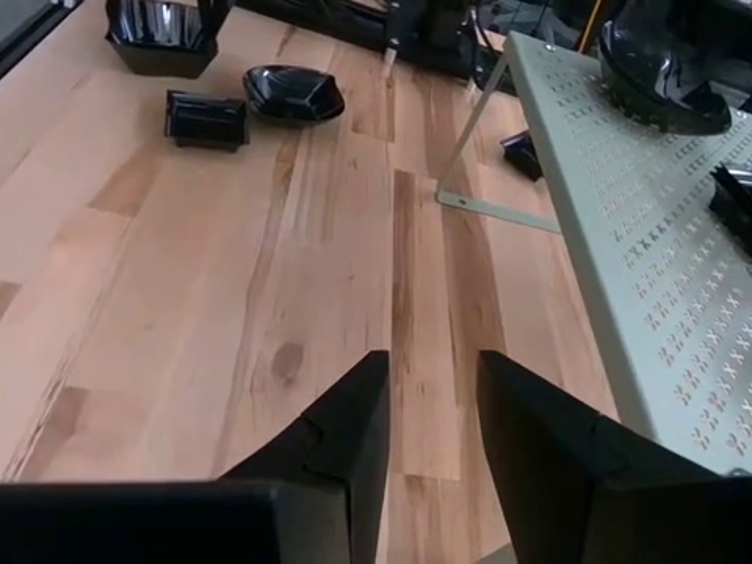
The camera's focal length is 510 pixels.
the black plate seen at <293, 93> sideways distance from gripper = 0.098 meters to the left.
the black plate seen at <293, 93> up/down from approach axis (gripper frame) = 0.055 meters up.
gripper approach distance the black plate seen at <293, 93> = 0.382 meters.
